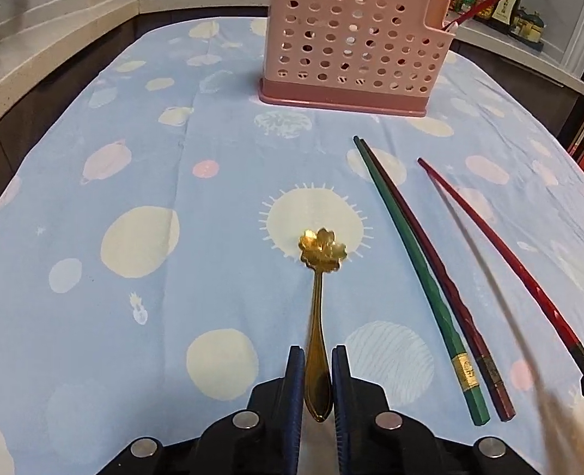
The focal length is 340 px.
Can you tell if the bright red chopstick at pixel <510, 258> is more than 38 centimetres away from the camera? No.
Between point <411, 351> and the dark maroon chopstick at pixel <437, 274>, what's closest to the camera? Point <411, 351>.
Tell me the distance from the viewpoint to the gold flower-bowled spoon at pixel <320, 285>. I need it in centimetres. Approx. 17.7 centimetres.
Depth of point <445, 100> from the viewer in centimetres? Approx. 38.5 centimetres.
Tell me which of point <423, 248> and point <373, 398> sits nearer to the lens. Point <373, 398>.
